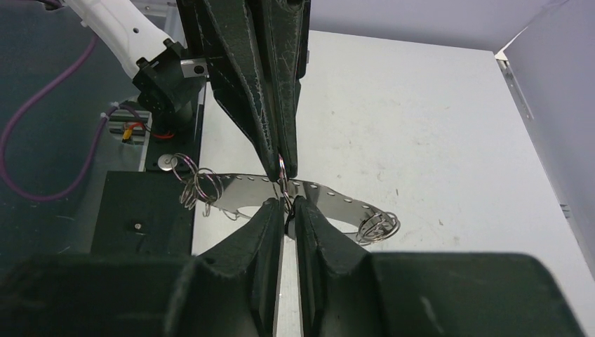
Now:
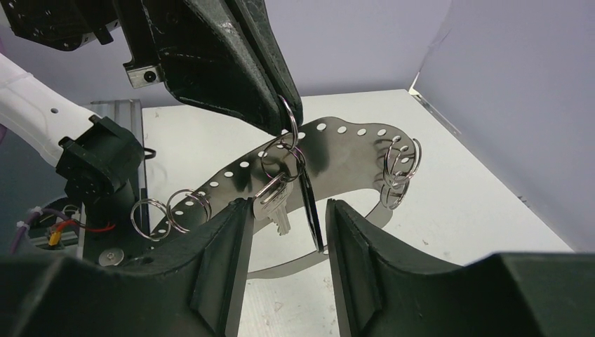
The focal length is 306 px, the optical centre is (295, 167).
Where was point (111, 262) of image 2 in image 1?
[168, 166]
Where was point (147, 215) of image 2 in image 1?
[201, 130]
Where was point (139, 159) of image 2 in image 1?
[200, 87]
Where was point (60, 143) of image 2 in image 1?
[138, 62]
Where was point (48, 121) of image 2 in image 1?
[130, 39]
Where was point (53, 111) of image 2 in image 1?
[135, 30]
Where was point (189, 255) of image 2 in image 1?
on the gripper
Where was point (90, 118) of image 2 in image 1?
[165, 41]
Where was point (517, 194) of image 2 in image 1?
[562, 201]
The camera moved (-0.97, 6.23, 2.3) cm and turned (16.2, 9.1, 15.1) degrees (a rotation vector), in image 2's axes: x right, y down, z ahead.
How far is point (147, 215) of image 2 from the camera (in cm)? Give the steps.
In image 1: (201, 130)
Lens distortion: small
Without the rotation = (201, 130) rotated by (-16.2, -9.1, -15.1) degrees = (147, 252)
Parallax in y = 252 - 215 = 37 px
Pixels from centre = 252 - 167 = 85 px
Depth = (focal length * move down - pixels from centre * move ahead) / parallax = (306 * 6.23 - 85 * 2.3) / 37 = (1906.38 - 195.5) / 37 = 1710.88 / 37 = 46.2 cm
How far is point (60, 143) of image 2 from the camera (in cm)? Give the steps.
In image 1: (138, 62)
Lens distortion: small
Without the rotation = (138, 62) rotated by (-16.2, -9.1, -15.1) degrees = (66, 199)
Parallax in y = 199 - 143 = 56 px
Pixels from centre = 199 - 167 = 32 px
Depth = (focal length * move down - pixels from centre * move ahead) / parallax = (306 * 6.23 - 32 * 2.3) / 56 = (1906.38 - 73.6) / 56 = 1832.78 / 56 = 32.7 cm
